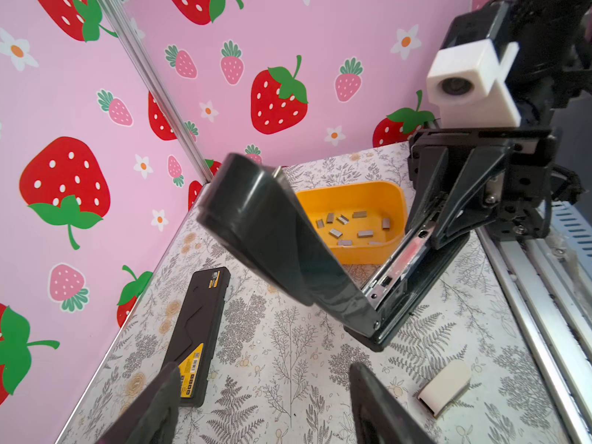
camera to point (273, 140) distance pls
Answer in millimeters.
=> 814mm
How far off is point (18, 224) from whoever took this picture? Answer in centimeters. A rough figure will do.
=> 39cm
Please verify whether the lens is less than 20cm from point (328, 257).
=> yes
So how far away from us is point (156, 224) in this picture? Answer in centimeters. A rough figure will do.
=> 69cm
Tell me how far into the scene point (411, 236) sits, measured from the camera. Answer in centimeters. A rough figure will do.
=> 22cm
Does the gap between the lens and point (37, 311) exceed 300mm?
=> yes
